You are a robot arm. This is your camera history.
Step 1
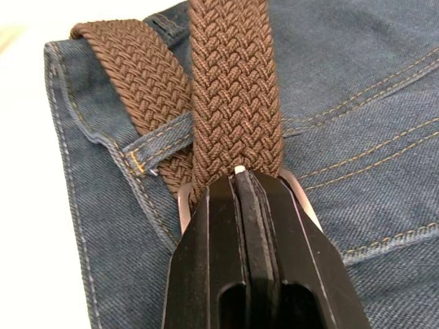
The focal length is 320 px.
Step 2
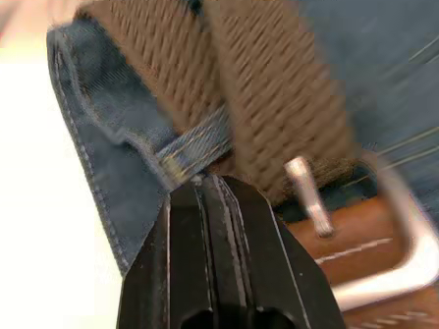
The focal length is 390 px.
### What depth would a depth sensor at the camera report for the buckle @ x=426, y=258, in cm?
8.6 cm

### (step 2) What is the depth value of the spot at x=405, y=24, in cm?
14.7 cm

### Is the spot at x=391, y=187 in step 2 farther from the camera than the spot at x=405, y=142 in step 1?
no

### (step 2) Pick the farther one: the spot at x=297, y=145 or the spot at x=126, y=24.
the spot at x=126, y=24

